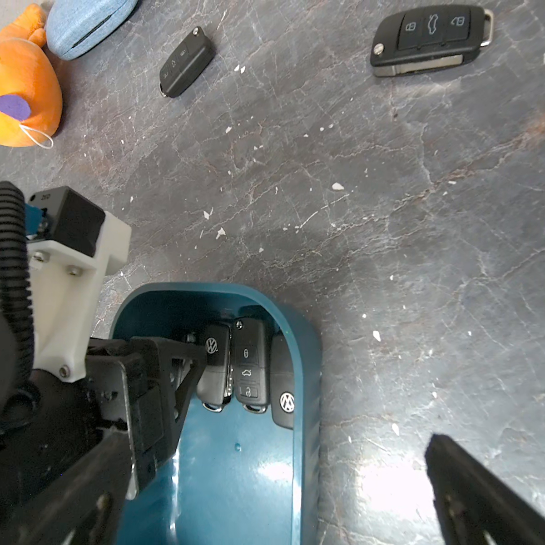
For alignment with the black car key near (437, 37), the direction of travel is right.
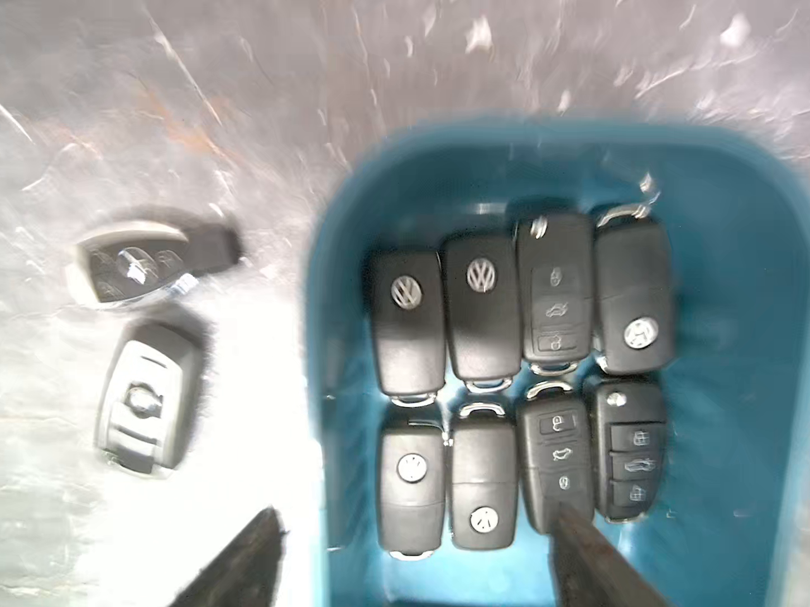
For alignment with the car key near (485, 440), the direction of travel is right.
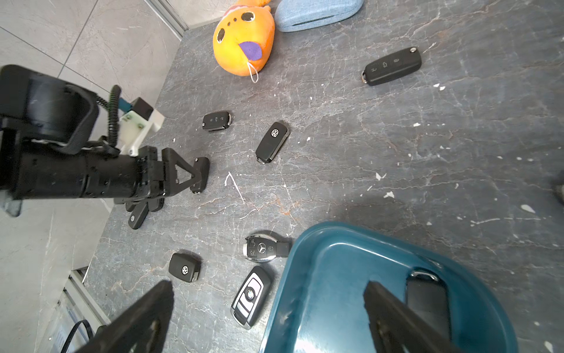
For alignment with the black car key near (398, 64), the direction of travel is right.
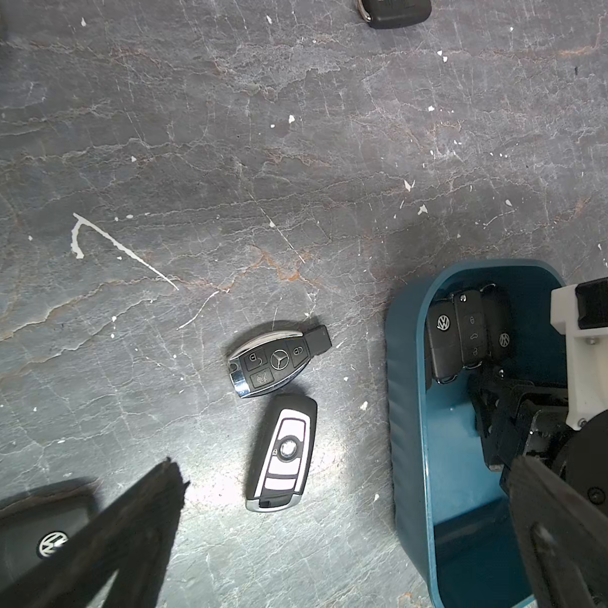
For alignment with the black key fob near (284, 446), the direction of travel is left.
